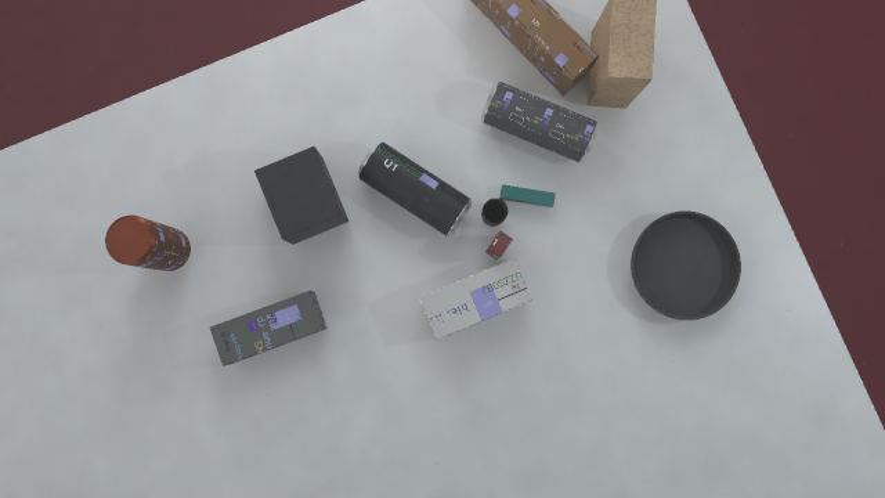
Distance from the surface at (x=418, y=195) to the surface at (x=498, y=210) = 11 cm
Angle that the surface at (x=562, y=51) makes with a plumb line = 90 deg
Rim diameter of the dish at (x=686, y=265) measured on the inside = 12 cm
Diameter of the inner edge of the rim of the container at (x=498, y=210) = 3 cm
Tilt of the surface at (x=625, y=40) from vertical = 90 deg
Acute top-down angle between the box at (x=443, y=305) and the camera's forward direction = 63 deg
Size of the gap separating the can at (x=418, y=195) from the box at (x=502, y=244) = 4 cm
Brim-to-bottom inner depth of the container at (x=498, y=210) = 4 cm
